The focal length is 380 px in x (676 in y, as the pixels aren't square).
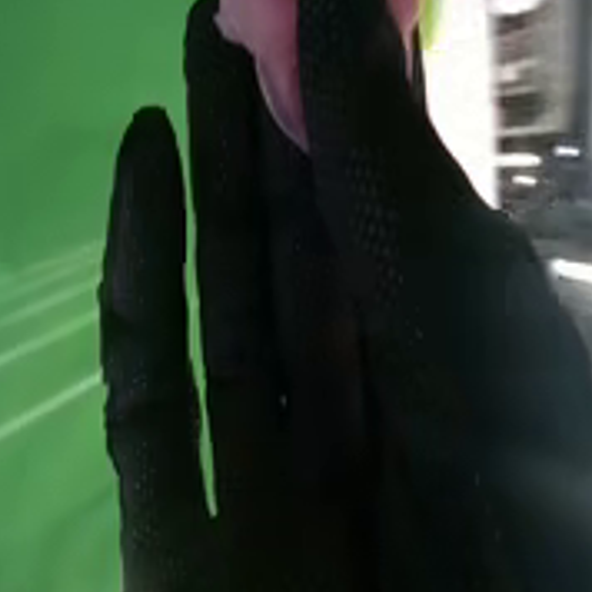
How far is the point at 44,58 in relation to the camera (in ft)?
1.137

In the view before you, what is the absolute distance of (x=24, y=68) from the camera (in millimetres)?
339

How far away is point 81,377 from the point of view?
1.277ft

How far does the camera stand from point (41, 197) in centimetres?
35.7

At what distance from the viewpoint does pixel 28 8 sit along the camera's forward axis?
336mm

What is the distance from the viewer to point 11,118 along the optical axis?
338 millimetres

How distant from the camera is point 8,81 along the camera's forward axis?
1.096ft

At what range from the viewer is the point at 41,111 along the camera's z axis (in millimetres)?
350

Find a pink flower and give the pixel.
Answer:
[264,34]
